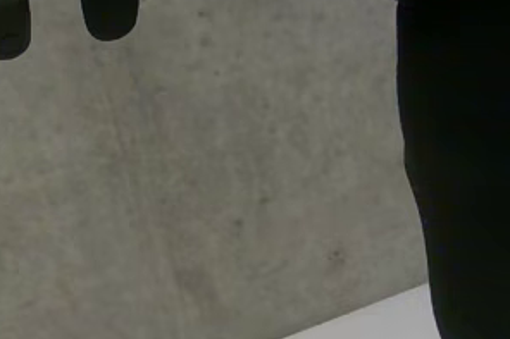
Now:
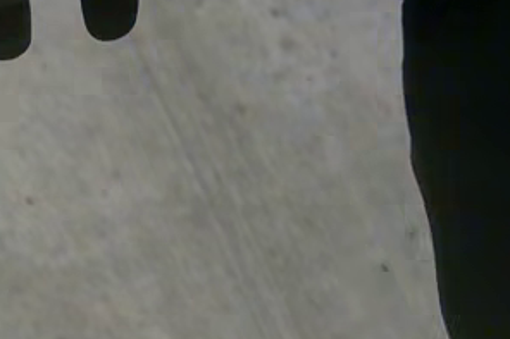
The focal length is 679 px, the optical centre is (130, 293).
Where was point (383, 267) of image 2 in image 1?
[238, 222]
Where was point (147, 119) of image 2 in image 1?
[88, 88]
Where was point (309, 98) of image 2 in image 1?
[212, 88]
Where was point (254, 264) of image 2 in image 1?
[147, 207]
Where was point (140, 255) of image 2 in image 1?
[67, 190]
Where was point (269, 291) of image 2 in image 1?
[155, 228]
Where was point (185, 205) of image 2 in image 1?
[105, 158]
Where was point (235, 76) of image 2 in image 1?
[160, 62]
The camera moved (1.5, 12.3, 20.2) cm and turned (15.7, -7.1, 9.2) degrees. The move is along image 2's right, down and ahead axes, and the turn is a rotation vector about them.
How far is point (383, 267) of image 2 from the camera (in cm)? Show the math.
In image 1: (238, 222)
Lens distortion: small
Corrected for the turn = (238, 222) rotated by (-15.7, 7.1, -9.2) degrees = (329, 385)
Shift in y = 385 - 267 = 118 px
Pixels from centre = 385 - 293 = 92 px
Depth = (focal length * move down - pixels from centre * move ahead) / shift = (679 * 12.3 - 92 * 20.2) / 118 = (8351.7 - 1858.4) / 118 = 6493.3 / 118 = 55.0 cm
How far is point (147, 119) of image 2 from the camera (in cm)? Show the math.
In image 1: (88, 88)
Lens distortion: small
Corrected for the turn = (88, 88) rotated by (-15.7, 7.1, -9.2) degrees = (156, 282)
Shift in y = 282 - 119 = 163 px
Pixels from centre = 282 - 293 = -11 px
Depth = (focal length * move down - pixels from centre * move ahead) / shift = (679 * 12.3 - (-11) * 20.2) / 163 = (8351.7 - (-222.2)) / 163 = 8573.9 / 163 = 52.6 cm
